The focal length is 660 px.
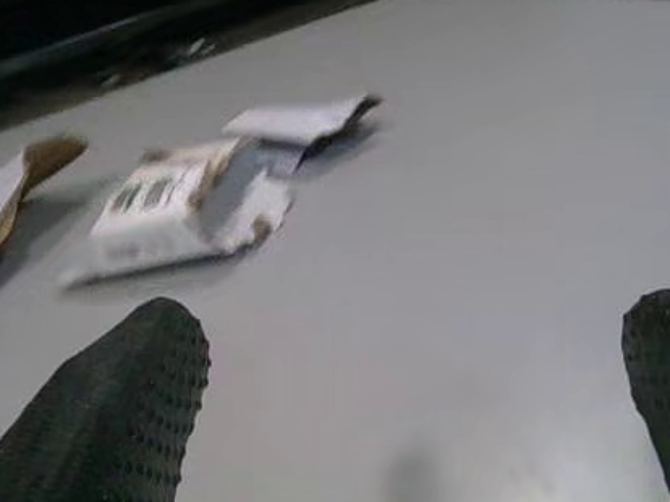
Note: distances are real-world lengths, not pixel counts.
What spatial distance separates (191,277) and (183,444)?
0.26 meters

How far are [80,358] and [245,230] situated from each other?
11.43 inches

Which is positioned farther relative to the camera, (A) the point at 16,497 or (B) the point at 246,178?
(B) the point at 246,178

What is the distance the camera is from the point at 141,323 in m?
0.09

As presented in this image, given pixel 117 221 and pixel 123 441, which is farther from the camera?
pixel 117 221

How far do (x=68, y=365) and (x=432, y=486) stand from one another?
143 mm

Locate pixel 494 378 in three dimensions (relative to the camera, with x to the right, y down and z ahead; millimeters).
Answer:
(56, 45, 227)

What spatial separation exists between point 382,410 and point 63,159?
1.086 ft

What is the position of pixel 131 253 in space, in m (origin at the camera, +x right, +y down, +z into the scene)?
(-0.108, 0.002, 0.358)

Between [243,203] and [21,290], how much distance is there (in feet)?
0.43

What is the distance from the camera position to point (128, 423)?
0.07m

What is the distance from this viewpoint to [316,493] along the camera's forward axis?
203 mm

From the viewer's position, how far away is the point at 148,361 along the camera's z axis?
0.08 meters

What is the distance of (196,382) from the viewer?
98mm

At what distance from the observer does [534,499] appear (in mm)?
182

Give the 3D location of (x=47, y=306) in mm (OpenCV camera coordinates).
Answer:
(-148, 29, 346)

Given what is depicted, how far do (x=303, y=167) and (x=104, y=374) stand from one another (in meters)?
0.37

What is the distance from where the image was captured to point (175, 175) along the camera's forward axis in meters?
0.39

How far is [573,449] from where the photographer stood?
193 mm

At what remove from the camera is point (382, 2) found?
0.82 meters
